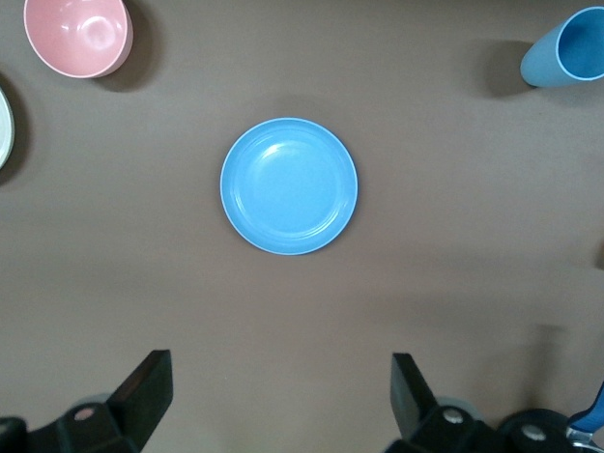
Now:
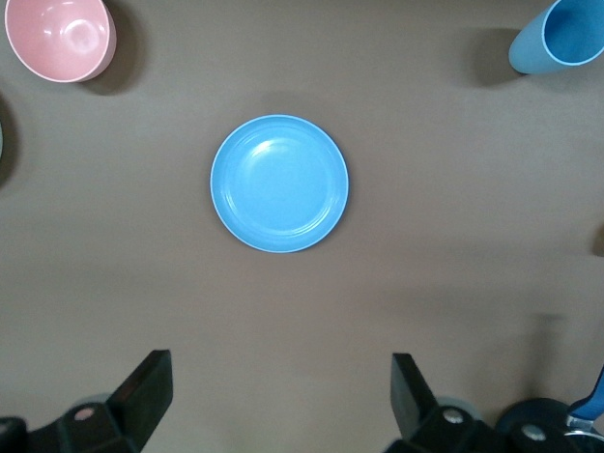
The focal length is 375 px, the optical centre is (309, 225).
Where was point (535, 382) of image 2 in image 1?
[536, 393]
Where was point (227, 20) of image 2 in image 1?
[243, 22]
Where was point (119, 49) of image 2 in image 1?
[135, 47]
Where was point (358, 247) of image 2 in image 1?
[364, 252]
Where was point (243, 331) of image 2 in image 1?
[246, 332]
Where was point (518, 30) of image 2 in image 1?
[531, 43]
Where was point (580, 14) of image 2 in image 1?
[594, 30]
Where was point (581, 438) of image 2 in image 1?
[579, 450]
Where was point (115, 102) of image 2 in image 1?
[128, 99]
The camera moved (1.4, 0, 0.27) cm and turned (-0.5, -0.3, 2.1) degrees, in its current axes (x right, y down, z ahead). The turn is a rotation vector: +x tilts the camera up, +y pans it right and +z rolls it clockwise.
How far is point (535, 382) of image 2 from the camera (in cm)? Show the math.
In image 1: (536, 393)
Lens distortion: small
Corrected for the turn = (536, 393) rotated by (0.5, 0.3, -2.1) degrees = (544, 381)
Disparity in x = 544 − 535 = 9 px, too small to triangulate
Estimated depth ≈ 60.7 cm
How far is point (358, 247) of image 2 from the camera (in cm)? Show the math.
In image 1: (364, 252)
Lens distortion: small
Corrected for the turn = (364, 252) rotated by (0.5, 0.3, -2.1) degrees = (367, 247)
Disparity in x = 367 − 358 = 9 px, too small to triangulate
Estimated depth ≈ 57.4 cm
